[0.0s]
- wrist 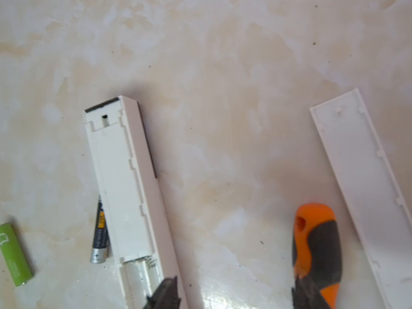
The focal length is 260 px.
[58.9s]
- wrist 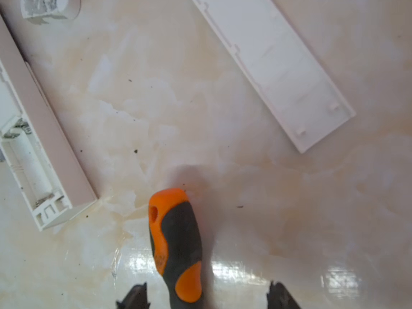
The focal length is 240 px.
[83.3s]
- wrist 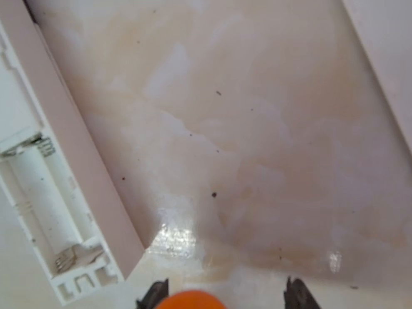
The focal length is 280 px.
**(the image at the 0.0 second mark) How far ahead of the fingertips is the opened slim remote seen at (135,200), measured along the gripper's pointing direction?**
I'd say 64mm.

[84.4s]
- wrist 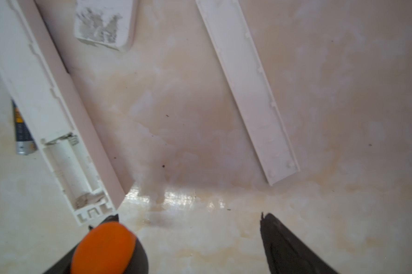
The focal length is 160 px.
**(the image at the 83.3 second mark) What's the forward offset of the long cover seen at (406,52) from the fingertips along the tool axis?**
Roughly 40mm.

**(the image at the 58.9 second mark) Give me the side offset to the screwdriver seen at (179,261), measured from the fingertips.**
11mm to the left, approximately.

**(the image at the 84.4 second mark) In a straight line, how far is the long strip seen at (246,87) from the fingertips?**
roughly 103mm

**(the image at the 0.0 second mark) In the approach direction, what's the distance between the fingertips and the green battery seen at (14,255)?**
76mm forward.

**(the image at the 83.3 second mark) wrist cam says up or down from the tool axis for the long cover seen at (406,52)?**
Head up to aim at the long cover seen at (406,52).

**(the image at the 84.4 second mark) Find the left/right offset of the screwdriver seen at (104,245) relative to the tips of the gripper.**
Roughly 32mm to the left for the screwdriver seen at (104,245).

